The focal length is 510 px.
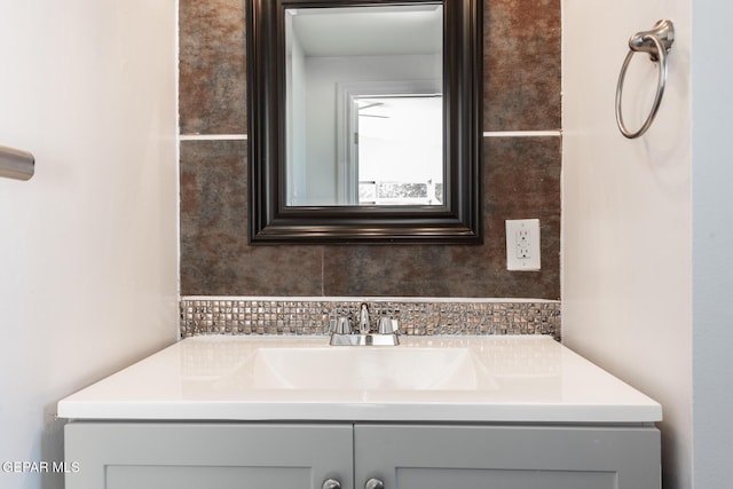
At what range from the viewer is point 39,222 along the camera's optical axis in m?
0.77

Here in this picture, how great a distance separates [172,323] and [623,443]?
3.22 ft

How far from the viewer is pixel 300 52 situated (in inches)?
49.3

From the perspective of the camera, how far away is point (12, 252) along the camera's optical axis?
716mm

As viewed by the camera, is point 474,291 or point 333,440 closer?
point 333,440

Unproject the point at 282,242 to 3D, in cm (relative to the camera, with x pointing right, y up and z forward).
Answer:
(-21, 1, 125)

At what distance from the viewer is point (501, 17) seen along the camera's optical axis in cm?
123

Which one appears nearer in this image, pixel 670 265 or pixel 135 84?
pixel 670 265

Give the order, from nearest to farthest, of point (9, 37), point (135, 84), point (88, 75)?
point (9, 37)
point (88, 75)
point (135, 84)

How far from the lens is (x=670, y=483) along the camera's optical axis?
0.74 meters

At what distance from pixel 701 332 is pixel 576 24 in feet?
2.46

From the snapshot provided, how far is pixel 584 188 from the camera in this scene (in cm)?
108

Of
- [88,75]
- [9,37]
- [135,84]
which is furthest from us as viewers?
[135,84]

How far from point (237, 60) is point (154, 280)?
0.57m

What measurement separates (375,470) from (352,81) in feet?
2.89

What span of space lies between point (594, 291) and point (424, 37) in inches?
28.0

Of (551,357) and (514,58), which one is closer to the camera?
(551,357)

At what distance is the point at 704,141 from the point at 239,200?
96cm

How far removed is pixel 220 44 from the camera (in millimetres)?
1262

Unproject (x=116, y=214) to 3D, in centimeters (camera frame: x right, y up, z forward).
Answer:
(-49, 6, 99)

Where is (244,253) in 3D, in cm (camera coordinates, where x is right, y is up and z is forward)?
(-30, -2, 126)

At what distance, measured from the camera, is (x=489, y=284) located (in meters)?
1.23

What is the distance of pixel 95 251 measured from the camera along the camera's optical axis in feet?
3.02
